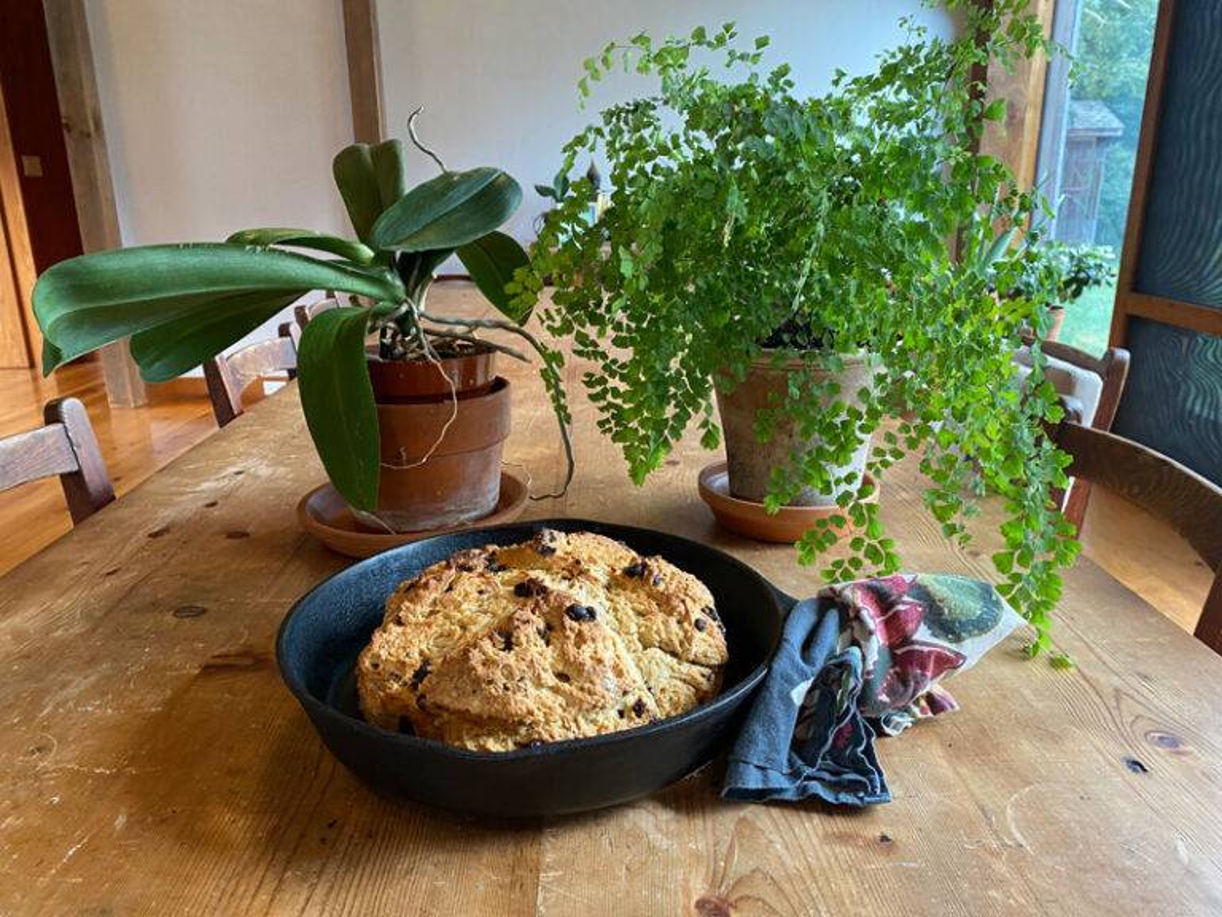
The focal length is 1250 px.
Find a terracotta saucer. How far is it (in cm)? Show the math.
Pixel: (369, 543)
Edges: (303, 527), (525, 505)
Size in the image = √((525 - 303)² + (527 - 505)²) = 223 px
Real size ≈ 16.7 cm
Depth = focal length · real size / size in the image = 1250 · 16.7 / 223 = 93.6 cm
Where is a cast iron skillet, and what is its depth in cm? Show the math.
Pixel: (538, 768)
Edges: (290, 686), (762, 677)
Size in the image = √((762 - 290)² + (686 - 677)²) = 472 px
Real size ≈ 23.3 cm
Depth = focal length · real size / size in the image = 1250 · 23.3 / 472 = 61.7 cm
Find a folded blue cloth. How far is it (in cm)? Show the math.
Pixel: (860, 682)
Edges: (723, 796), (977, 580)
Size in the image = √((977 - 723)² + (796 - 580)²) = 333 px
Real size ≈ 18.3 cm
Depth = focal length · real size / size in the image = 1250 · 18.3 / 333 = 68.7 cm
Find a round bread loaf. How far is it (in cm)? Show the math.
Pixel: (541, 643)
Edges: (357, 669), (719, 624)
Size in the image = √((719 - 357)² + (669 - 624)²) = 365 px
Real size ≈ 18.9 cm
Depth = focal length · real size / size in the image = 1250 · 18.9 / 365 = 64.7 cm
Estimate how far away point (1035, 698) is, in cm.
72.0
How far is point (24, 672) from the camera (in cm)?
75.6
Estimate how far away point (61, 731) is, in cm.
69.5
